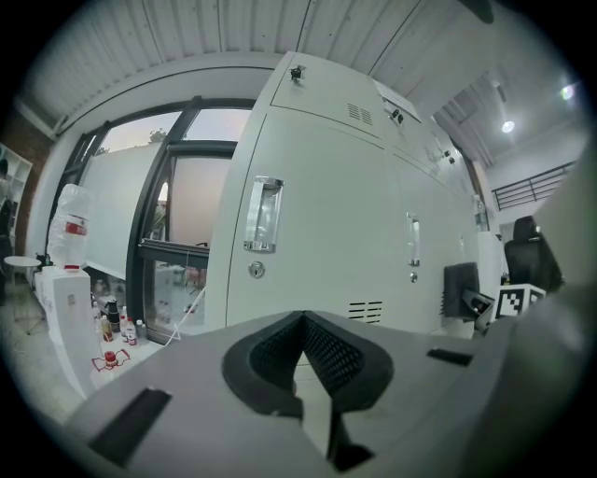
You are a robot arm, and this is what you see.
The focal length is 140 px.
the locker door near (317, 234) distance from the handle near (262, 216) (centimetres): 8.2
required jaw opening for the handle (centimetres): 4.1
